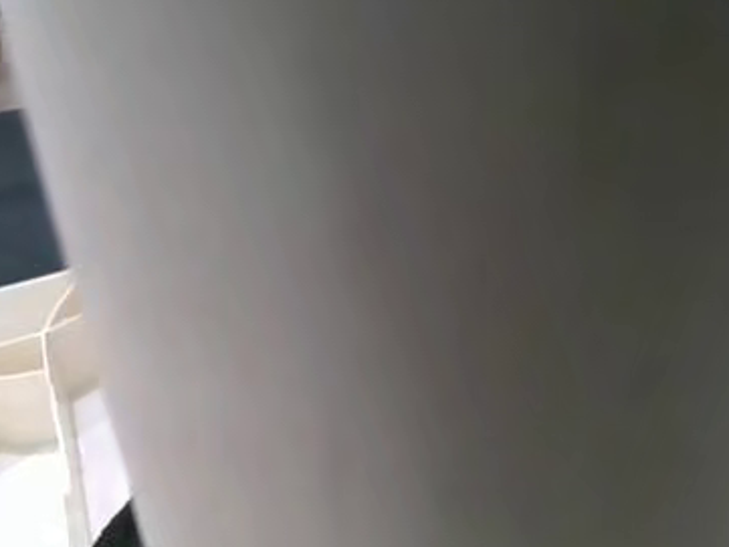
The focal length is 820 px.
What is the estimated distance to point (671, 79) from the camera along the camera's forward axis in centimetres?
4.3

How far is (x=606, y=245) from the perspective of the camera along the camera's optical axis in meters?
0.045

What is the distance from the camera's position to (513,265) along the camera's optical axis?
0.045 m

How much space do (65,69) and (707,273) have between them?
0.126ft

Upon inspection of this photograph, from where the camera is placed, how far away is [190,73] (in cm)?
4.5

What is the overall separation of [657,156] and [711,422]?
17 mm

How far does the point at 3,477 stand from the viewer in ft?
0.914

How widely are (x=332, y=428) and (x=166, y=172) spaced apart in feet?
0.059

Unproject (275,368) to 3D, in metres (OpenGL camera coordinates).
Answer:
(-0.005, -0.006, -0.050)

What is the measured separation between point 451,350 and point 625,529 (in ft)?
0.057

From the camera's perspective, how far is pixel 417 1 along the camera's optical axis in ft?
0.138

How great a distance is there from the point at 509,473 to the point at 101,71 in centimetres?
3.4

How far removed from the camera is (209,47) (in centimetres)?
4.5

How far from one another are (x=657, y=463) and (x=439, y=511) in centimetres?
1.4

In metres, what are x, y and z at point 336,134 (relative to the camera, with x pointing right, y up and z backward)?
(-0.001, 0.007, -0.044)

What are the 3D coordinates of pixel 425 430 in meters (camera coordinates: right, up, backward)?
(0.004, -0.010, -0.049)

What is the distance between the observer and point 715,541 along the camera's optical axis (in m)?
0.053

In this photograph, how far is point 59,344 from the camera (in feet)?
0.997
